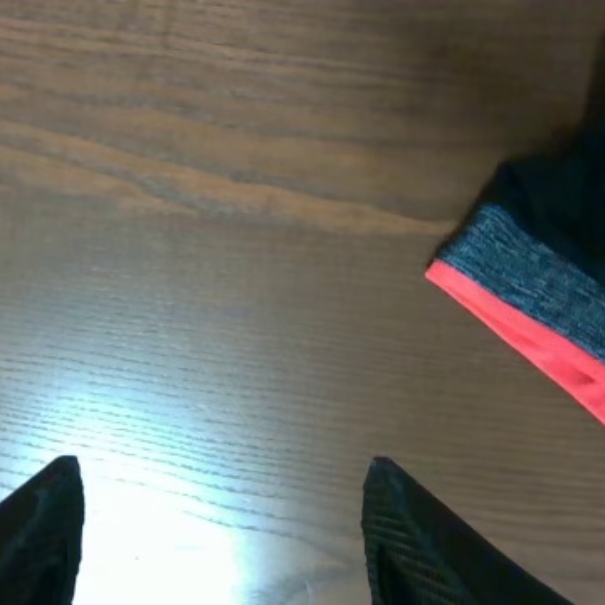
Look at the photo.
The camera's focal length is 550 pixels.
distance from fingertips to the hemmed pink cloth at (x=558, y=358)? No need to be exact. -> 10 inches, roughly.
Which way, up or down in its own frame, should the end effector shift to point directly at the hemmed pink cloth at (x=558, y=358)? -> It's down in the gripper's frame.
